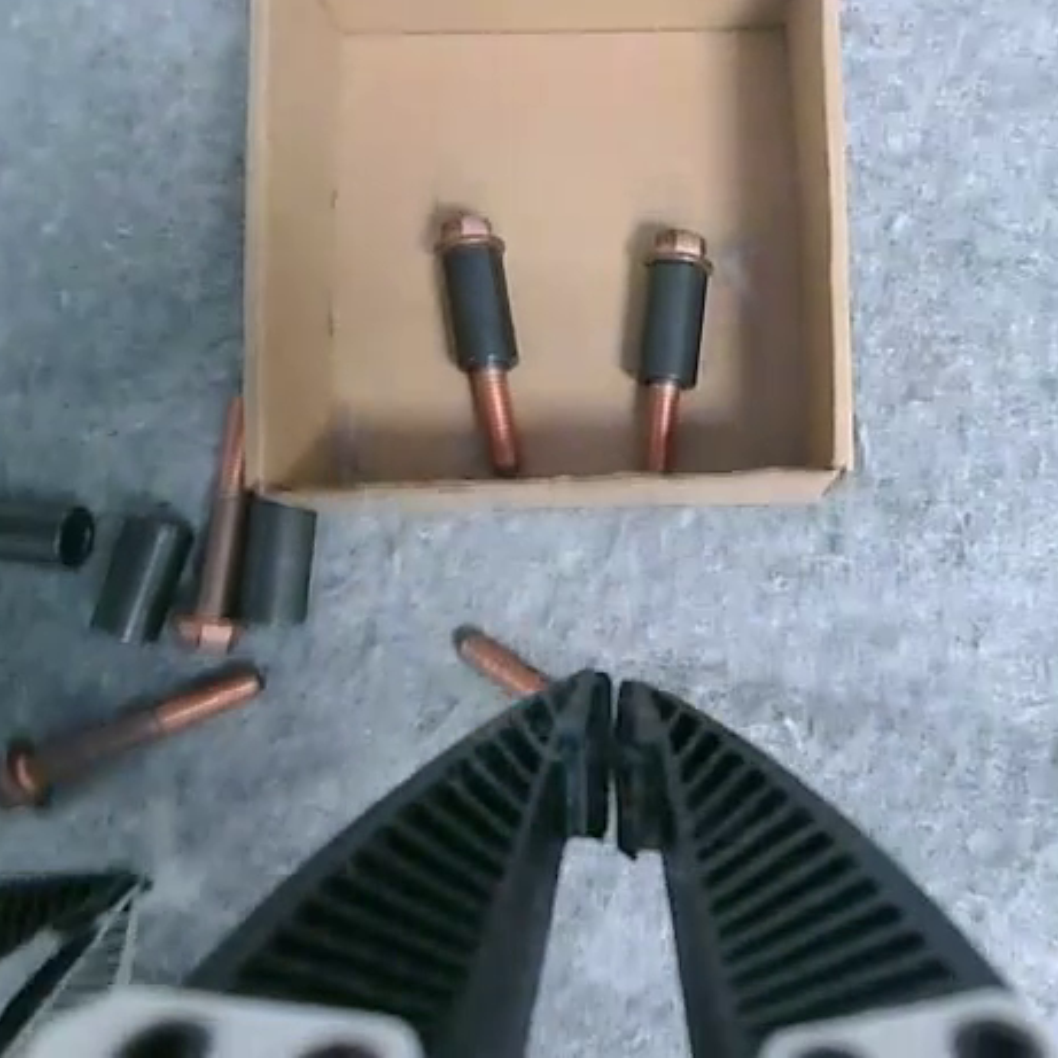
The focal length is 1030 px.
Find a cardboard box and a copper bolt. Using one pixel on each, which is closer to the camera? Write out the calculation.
Cardboard box: pixel (595, 104), depth ≈ 32.2 cm
Copper bolt: pixel (24, 776), depth ≈ 28.6 cm
Compare the depths: 28.6 < 32.2
Closer to the camera: copper bolt
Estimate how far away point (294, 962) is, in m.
0.074
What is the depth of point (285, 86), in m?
0.278
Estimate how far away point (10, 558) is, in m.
0.293
